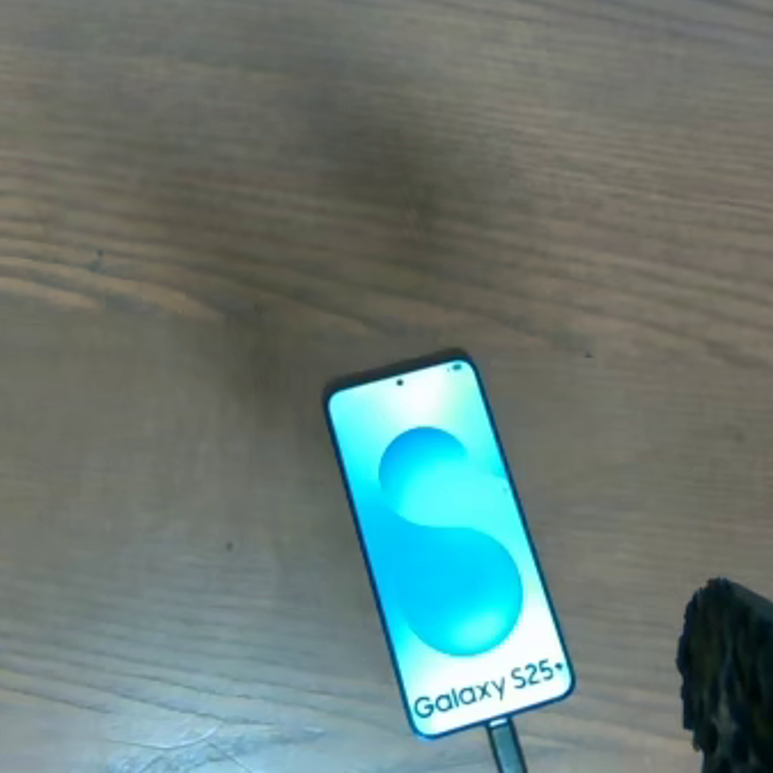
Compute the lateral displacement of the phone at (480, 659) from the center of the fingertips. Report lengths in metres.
0.065 to the right
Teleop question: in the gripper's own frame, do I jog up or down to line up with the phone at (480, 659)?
down
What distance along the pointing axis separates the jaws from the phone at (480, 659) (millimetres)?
162
